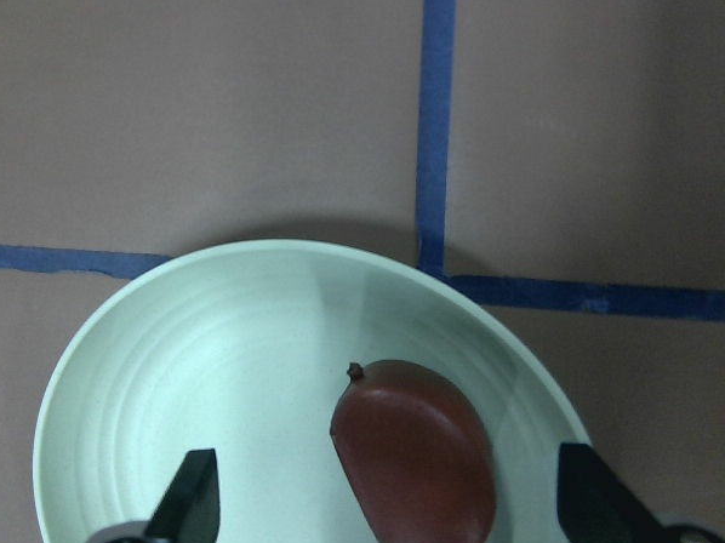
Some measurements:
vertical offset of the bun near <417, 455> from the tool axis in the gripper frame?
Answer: Up: 0.2 cm.
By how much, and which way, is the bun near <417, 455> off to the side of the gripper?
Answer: Right: 1.0 cm.
